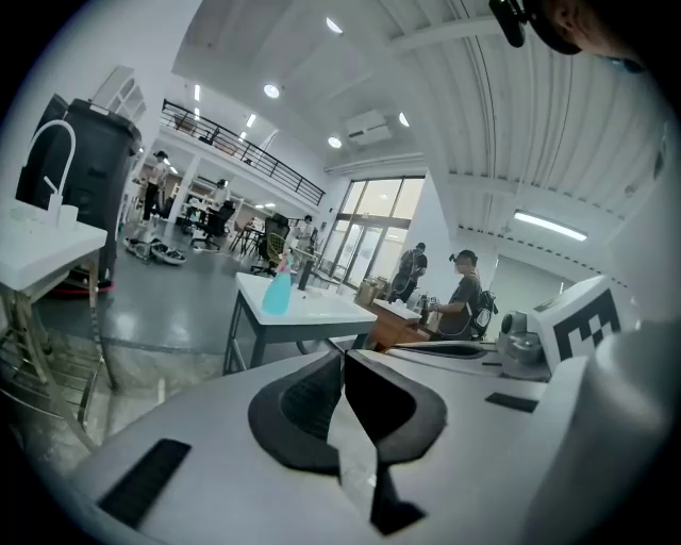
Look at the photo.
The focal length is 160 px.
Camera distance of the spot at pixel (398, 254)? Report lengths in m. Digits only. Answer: 4.57
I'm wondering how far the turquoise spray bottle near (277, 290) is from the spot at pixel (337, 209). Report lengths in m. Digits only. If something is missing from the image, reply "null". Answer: 6.29
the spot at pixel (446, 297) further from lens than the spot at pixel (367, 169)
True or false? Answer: false
